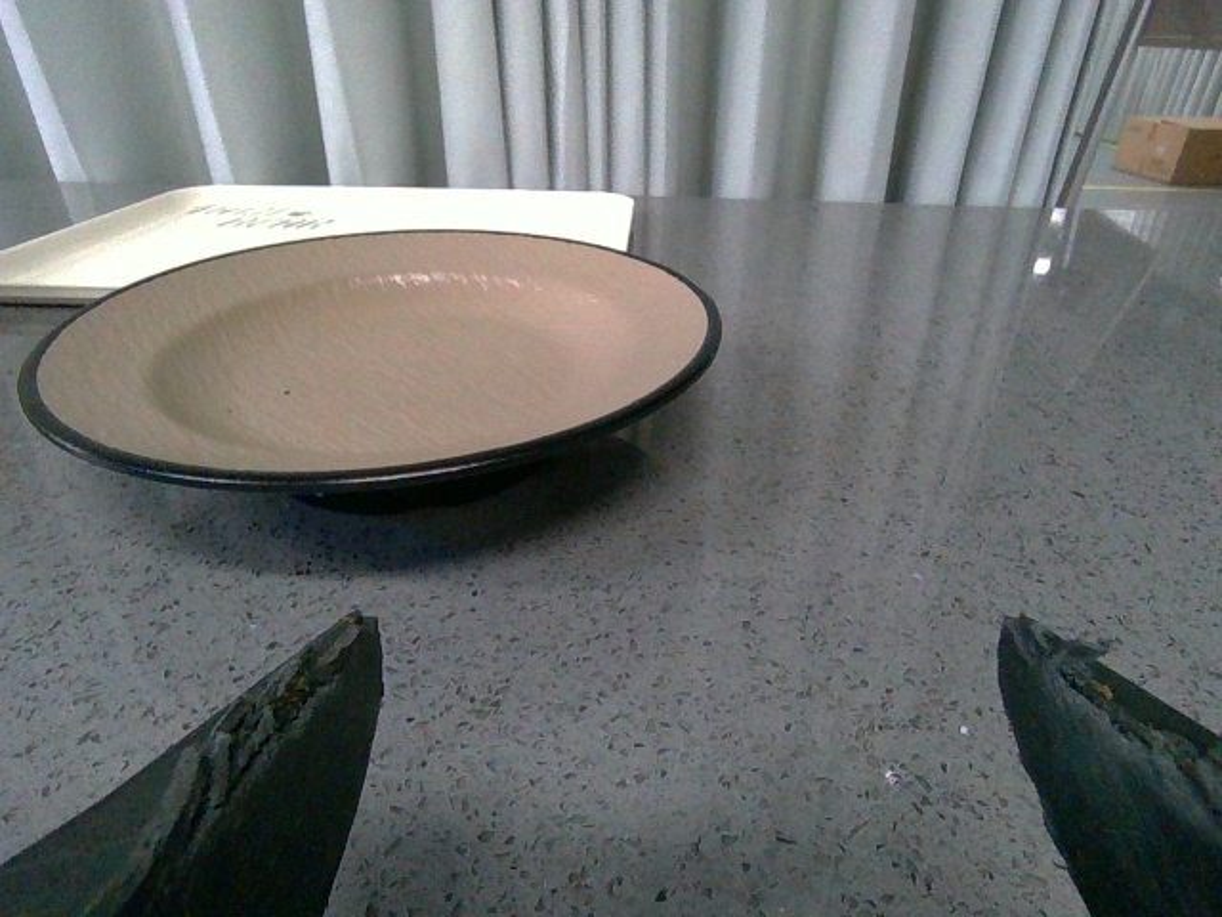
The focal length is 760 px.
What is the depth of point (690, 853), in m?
0.15
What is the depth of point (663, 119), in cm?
65.0
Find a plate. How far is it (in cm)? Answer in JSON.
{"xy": [379, 358], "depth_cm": 31.0}
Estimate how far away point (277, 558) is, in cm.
22.6
